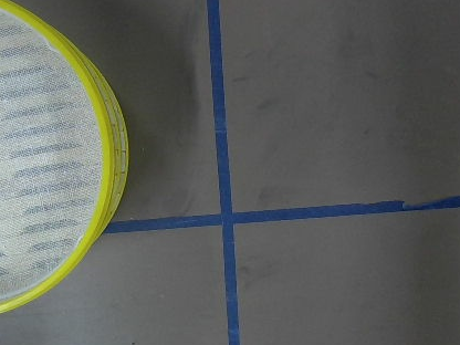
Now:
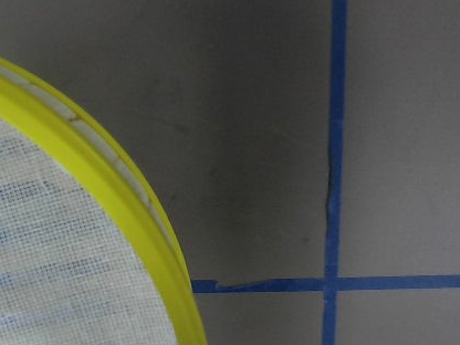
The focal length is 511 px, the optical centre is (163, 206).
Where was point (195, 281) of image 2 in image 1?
[384, 202]
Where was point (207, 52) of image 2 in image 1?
[391, 11]
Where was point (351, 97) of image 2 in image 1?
out of view
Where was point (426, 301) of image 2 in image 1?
out of view
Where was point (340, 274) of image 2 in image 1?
out of view
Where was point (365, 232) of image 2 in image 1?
out of view
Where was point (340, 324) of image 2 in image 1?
out of view
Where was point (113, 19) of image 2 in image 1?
out of view
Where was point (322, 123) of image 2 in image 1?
out of view
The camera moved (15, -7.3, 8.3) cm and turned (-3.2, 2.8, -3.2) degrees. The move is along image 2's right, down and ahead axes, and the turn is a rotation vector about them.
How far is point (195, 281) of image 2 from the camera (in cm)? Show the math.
In image 1: (384, 202)
Lens distortion: small
With the camera's turn undone = (384, 202) rotated by (3.2, -2.8, 3.2) degrees = (356, 185)
Shift in x = 356 - 195 = 161 px
Pixels from centre = 356 - 163 = 193 px
Depth = (focal length · move right - pixels from centre · move ahead) / shift = (511 · 15 - 193 · 8.3) / 161 = (7665 - 1601.9) / 161 = 6063.1 / 161 = 37.7 cm
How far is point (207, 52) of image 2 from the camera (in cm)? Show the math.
In image 1: (391, 11)
Lens distortion: small
With the camera's turn undone = (391, 11) rotated by (3.2, -2.8, 3.2) degrees = (378, -5)
Shift in x = 378 - 207 = 171 px
Pixels from centre = 378 - 163 = 215 px
Depth = (focal length · move right - pixels from centre · move ahead) / shift = (511 · 15 - 215 · 8.3) / 171 = (7665 - 1784.5) / 171 = 5880.5 / 171 = 34.4 cm
